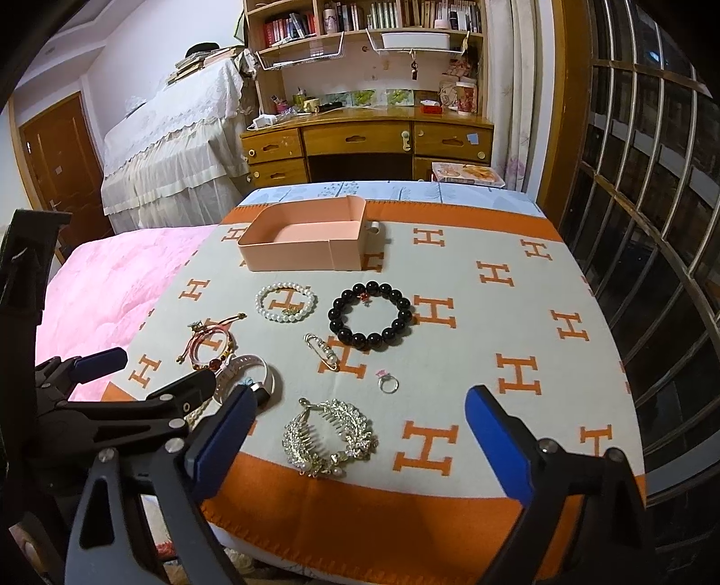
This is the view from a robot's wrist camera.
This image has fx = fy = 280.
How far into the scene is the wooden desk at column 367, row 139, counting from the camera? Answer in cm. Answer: 102.2 cm.
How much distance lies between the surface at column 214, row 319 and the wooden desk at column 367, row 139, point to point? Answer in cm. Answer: 104.5 cm.
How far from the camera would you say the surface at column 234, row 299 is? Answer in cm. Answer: 34.2 cm.
